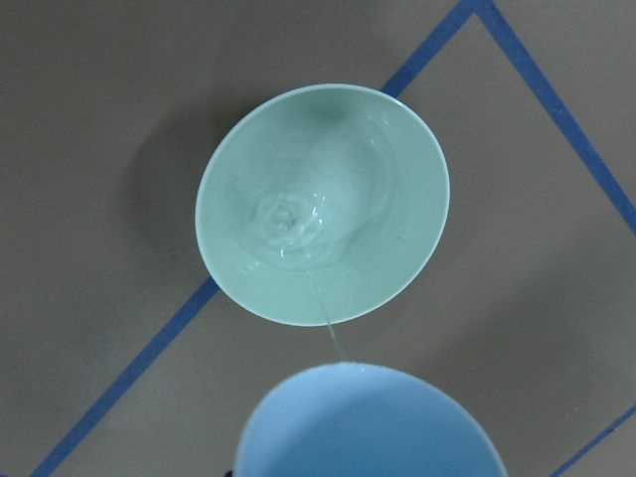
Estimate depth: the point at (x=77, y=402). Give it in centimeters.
27.6 centimeters

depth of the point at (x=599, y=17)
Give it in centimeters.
24.8 centimeters

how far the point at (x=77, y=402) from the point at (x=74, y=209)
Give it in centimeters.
12.6 centimeters

